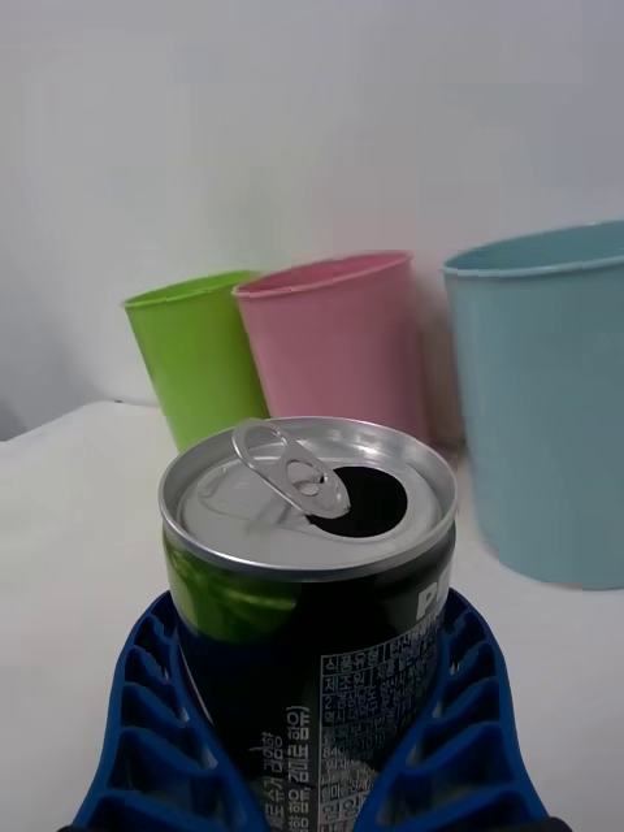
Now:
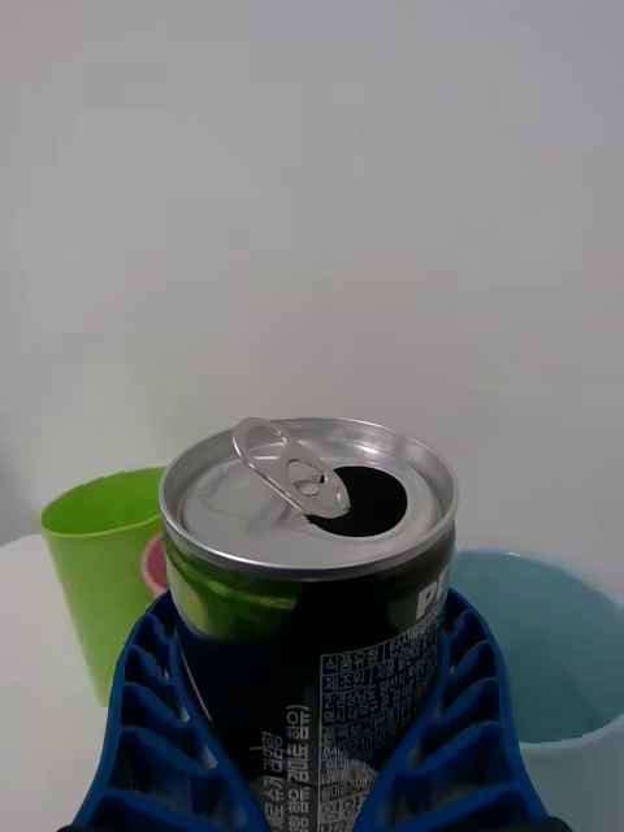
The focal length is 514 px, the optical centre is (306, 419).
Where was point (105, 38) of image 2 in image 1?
out of view
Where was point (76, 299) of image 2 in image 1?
[112, 119]
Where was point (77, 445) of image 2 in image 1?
[124, 286]
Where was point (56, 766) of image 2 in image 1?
[155, 522]
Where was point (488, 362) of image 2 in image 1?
[542, 30]
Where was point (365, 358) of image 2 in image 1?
[416, 73]
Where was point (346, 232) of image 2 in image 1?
out of view
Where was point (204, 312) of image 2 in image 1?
[248, 82]
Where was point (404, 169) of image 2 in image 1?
out of view
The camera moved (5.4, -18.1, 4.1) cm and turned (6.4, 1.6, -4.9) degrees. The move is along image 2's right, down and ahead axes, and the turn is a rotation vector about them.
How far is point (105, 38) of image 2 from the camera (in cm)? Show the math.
Match in image 1: out of view, so can't triangulate
Estimated depth ~ 48.4 cm
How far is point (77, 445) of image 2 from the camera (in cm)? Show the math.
Match in image 1: (124, 286)
Lens distortion: small
With the camera's turn undone = (124, 286) rotated by (-6.4, -1.6, 4.9) degrees = (122, 329)
Parallax in y = 329 - 445 = -116 px
Pixels from centre = 329 - 419 = -90 px
Depth = (focal length * move down - pixels from centre * move ahead) / parallax = (514 * (-18.1) - (-90) * 4.1) / (-116) = (-9303.4 - (-369)) / (-116) = -8934.4 / (-116) = 77.0 cm
